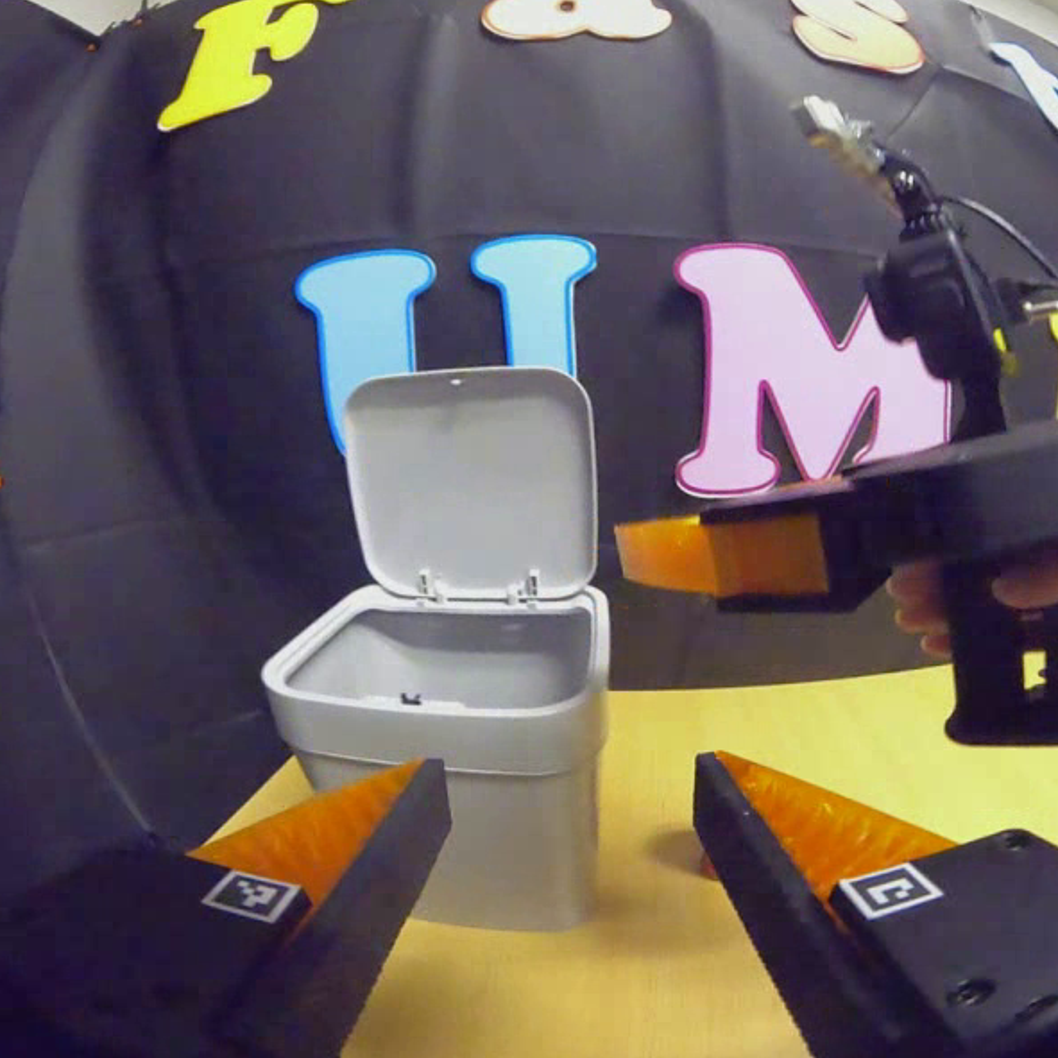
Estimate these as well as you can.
Question: Is the bin lid too wide to go between the gripper's fingers at their full opening of 13 cm? Return a boolean.
Answer: true

Question: Which direction on screen, down or up, brings the white desktop bin seen at (448, 668) to the bin lid?
Answer: up

